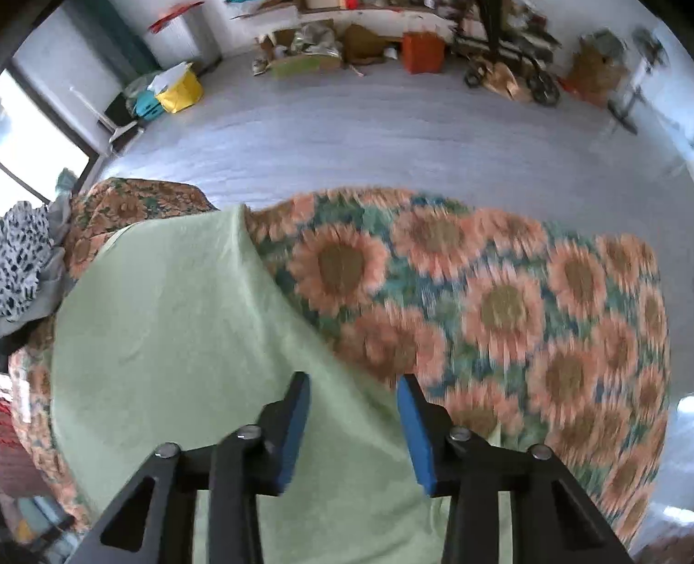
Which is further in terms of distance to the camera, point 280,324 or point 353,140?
point 353,140

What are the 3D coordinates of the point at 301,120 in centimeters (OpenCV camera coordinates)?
(-23.6, -85.1, 130.7)

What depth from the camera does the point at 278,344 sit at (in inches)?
8.14

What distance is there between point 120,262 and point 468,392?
0.36 m

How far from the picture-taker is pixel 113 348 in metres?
0.20

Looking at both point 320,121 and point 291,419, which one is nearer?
point 291,419

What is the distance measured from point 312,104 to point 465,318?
154.0cm

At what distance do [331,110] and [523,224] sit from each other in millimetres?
1362

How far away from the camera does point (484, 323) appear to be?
21.4 cm

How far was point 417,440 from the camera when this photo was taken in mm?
79

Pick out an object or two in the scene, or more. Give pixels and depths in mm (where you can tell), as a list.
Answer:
- orange box [422,53]
- yellow bag [181,92]
- sunflower cloth [510,306]: 215 mm
- garment [165,329]: 212 mm

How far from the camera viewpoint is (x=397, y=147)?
44.40 inches

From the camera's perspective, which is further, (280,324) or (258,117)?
(258,117)

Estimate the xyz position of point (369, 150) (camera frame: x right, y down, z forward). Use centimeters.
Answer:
(9.8, -57.6, 114.9)

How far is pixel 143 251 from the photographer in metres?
0.24

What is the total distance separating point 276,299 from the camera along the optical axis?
22.2 cm

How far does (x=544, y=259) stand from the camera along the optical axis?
22.5 cm

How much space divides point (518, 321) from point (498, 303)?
2.4 centimetres
